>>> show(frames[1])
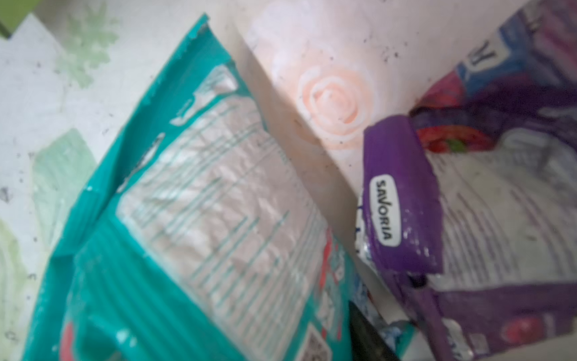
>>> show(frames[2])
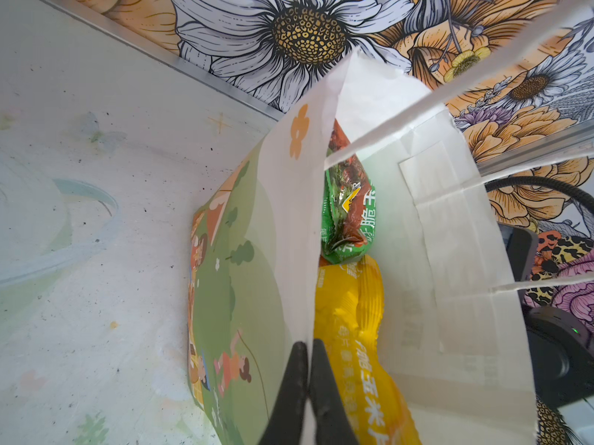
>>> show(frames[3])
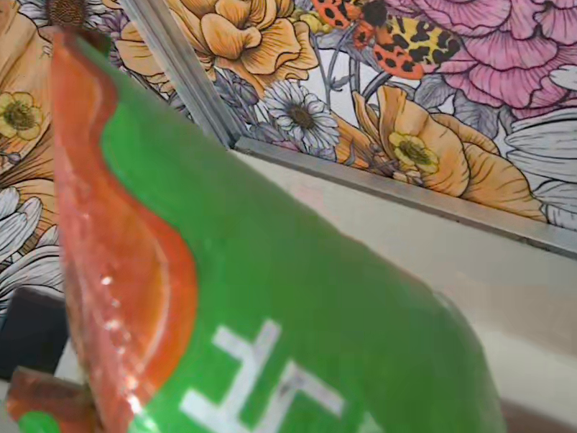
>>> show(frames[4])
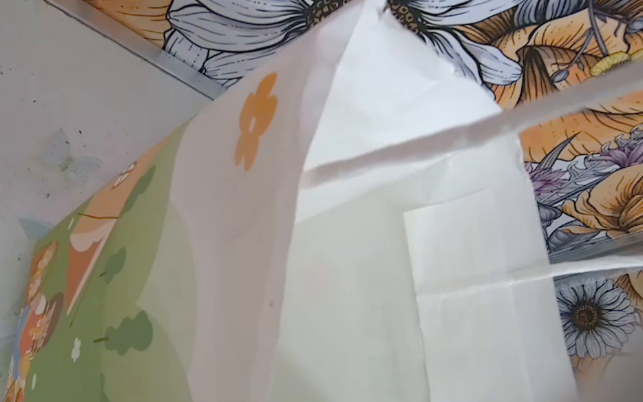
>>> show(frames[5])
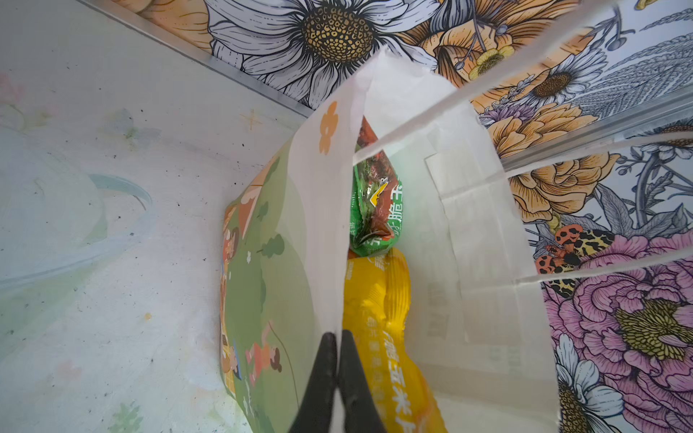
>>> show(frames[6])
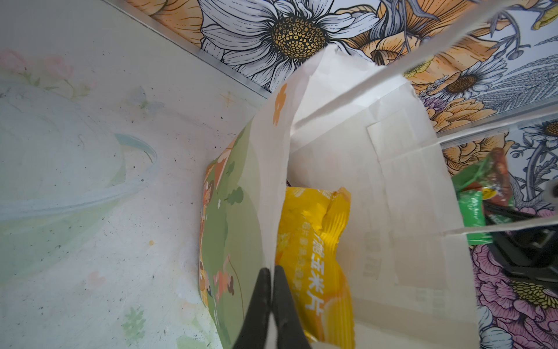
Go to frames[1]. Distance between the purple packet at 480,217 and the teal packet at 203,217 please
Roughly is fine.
8cm

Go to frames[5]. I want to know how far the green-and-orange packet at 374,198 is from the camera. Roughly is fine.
21cm

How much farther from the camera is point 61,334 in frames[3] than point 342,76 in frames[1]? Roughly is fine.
7cm

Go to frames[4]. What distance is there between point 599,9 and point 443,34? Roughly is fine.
12cm

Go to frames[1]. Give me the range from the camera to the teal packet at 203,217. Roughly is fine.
6cm

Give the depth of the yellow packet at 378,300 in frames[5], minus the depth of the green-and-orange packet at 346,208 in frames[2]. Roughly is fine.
-6cm

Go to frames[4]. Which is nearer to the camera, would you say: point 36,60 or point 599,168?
point 36,60

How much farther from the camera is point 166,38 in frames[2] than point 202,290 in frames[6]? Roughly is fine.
9cm

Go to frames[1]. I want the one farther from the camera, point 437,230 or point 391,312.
point 391,312

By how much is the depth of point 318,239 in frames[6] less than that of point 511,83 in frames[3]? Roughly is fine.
30cm

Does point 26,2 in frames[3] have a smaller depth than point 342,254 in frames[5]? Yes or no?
no

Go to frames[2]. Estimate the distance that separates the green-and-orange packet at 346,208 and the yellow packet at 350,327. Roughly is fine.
10cm

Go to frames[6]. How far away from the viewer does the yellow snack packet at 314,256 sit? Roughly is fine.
11cm

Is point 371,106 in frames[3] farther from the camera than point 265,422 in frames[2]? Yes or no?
yes

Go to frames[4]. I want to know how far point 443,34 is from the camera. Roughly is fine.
48cm

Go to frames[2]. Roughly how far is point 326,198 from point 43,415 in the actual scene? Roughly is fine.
28cm

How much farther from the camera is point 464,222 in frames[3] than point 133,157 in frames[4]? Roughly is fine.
16cm

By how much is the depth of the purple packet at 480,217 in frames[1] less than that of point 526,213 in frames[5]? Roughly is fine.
55cm

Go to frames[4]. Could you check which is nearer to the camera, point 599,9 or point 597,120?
point 599,9

